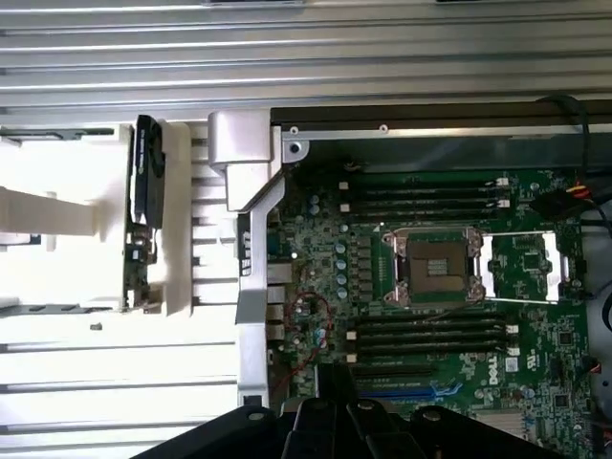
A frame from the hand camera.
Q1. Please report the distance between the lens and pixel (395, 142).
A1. 22.4 centimeters.

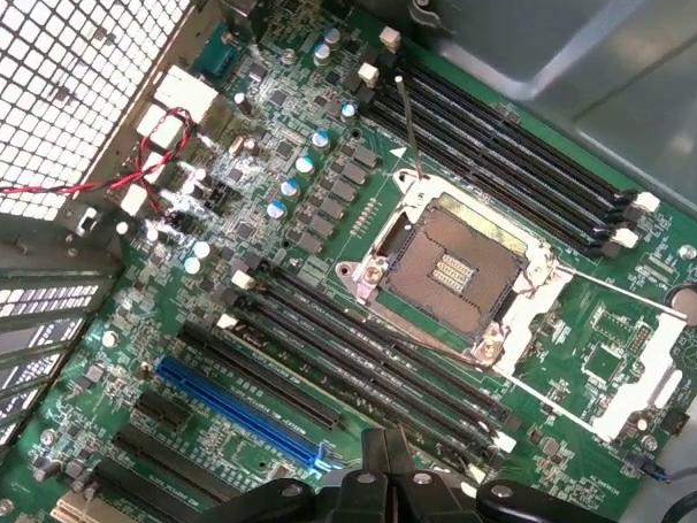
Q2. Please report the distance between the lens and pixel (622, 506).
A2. 23.1 centimeters.

